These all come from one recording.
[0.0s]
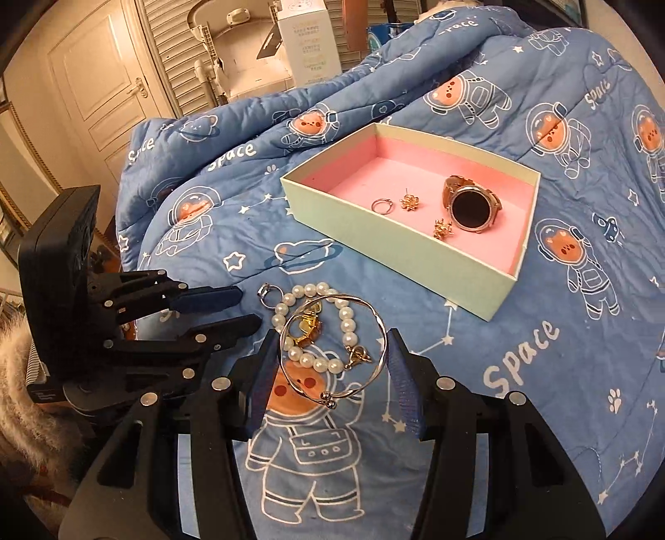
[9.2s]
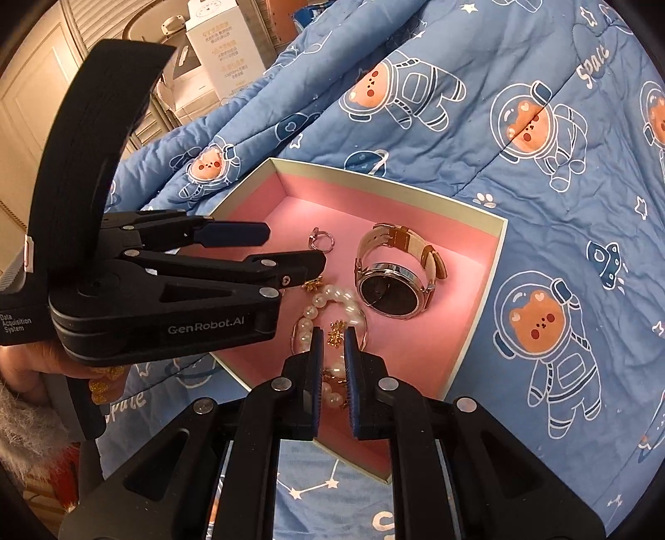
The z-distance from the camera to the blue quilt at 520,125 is 14.5cm.
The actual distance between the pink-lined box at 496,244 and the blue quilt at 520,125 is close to 12.8cm.
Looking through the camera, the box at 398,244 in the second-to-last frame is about 16.4cm away.
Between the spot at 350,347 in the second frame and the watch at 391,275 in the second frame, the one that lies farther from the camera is the watch at 391,275 in the second frame.
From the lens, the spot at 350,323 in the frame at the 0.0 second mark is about 16.3cm away.
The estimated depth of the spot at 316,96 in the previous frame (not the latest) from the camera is 31.9cm.
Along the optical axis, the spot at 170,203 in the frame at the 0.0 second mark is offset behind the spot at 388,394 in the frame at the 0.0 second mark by 14.3cm.
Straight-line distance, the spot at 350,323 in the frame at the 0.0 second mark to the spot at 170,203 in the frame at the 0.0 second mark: 27.4cm.
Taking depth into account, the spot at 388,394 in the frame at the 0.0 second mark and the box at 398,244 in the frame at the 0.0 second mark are 9.4cm apart.
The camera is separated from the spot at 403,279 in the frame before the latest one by 18.1cm.
